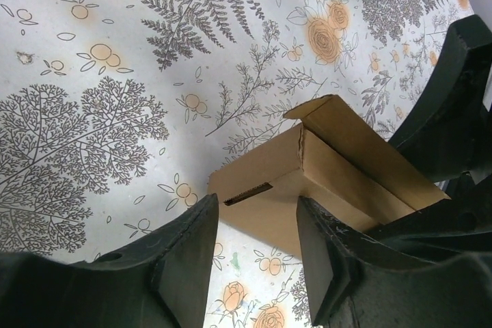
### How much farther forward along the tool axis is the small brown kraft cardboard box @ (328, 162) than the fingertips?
0.012 meters in the pointing direction.

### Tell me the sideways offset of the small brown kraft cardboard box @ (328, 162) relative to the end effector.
Close to 0.034 meters right.

